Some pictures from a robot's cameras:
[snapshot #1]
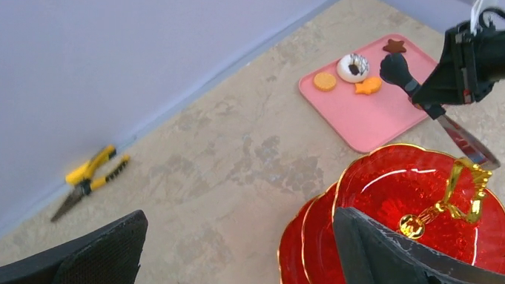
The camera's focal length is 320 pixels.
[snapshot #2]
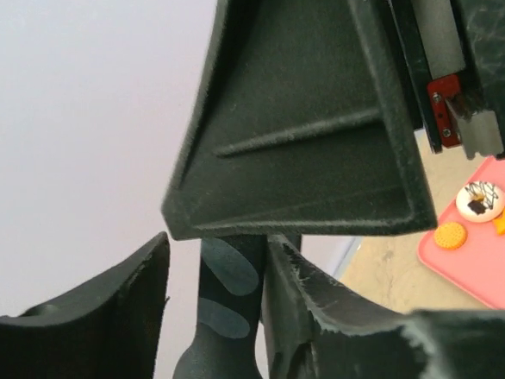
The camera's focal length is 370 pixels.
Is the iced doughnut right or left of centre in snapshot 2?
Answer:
right
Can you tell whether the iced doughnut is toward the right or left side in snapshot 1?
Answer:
right
